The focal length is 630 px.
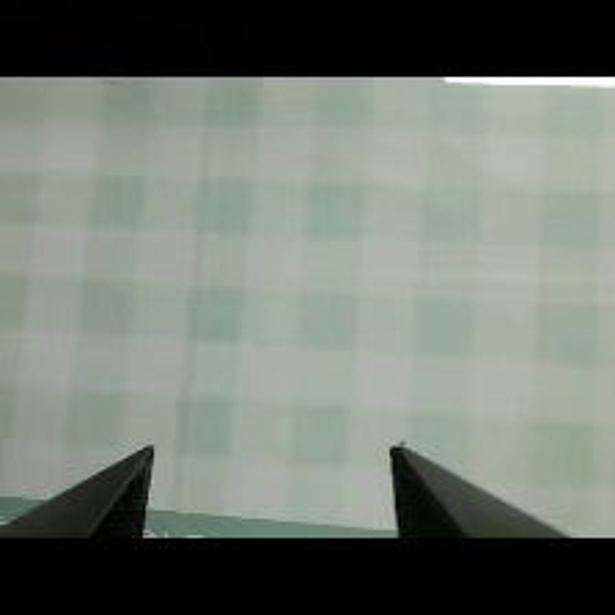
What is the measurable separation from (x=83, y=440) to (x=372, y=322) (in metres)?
0.222

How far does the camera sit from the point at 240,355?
44.9 centimetres

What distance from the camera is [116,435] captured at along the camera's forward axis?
1.477 feet

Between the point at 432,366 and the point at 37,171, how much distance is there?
32.4 cm

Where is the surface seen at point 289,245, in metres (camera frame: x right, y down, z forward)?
(0.016, -0.069, 0.452)

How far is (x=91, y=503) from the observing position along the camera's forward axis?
148 mm

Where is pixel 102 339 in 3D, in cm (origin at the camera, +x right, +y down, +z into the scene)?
(-11.9, -0.2, 45.8)

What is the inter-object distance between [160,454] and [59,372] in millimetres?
96

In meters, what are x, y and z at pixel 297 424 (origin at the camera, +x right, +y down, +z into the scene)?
(0.022, 0.058, 0.440)

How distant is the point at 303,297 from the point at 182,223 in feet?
0.343

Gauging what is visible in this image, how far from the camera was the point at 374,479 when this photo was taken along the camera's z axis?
1.413 feet

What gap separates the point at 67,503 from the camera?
0.482 ft

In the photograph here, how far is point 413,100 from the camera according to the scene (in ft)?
1.483

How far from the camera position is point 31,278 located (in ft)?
1.529

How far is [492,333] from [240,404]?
0.596 feet

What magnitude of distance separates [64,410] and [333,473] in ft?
0.648

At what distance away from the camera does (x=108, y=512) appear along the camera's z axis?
0.492 feet

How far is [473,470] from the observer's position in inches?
16.72
